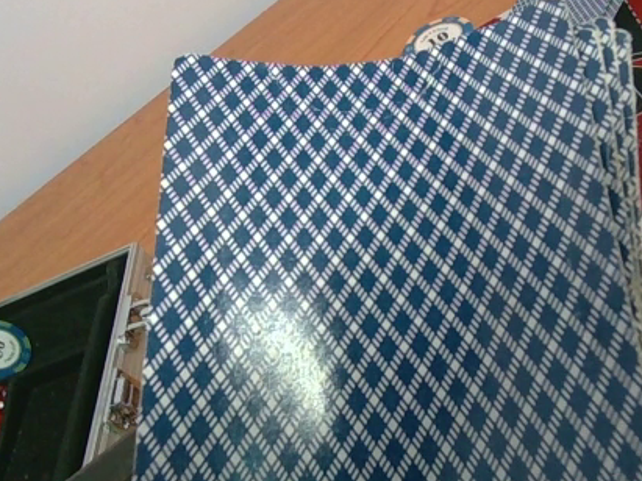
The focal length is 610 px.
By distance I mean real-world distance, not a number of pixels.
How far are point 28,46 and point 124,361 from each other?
1.095 feet

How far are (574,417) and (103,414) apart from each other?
273mm

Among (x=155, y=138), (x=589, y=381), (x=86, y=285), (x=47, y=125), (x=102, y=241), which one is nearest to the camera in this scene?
(x=589, y=381)

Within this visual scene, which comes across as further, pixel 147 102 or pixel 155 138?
pixel 147 102

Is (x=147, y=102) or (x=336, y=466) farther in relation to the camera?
(x=147, y=102)

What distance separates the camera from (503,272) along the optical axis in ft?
0.22

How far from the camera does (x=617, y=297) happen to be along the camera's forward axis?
0.206 ft

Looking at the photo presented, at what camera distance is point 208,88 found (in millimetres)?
86

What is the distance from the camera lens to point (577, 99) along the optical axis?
7.2cm

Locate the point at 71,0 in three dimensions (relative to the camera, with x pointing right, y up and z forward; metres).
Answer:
(-0.210, 0.202, 0.518)

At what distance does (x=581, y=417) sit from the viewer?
2.35 inches

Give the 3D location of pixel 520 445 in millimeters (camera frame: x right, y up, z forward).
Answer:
(20, -21, 61)

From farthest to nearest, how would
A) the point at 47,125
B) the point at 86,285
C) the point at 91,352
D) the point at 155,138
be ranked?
the point at 47,125
the point at 155,138
the point at 86,285
the point at 91,352

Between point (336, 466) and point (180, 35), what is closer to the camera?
point (336, 466)

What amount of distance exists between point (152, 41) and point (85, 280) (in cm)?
27.7

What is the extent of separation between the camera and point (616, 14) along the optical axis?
0.34 meters

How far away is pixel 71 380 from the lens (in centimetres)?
36.1

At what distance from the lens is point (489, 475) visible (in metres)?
0.06

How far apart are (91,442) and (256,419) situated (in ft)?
0.81

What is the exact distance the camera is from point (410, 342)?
6.7 centimetres

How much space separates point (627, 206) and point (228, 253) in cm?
4.8

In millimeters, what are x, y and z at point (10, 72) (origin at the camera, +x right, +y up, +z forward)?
(-261, 142, 524)

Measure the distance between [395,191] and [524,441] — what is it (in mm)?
31
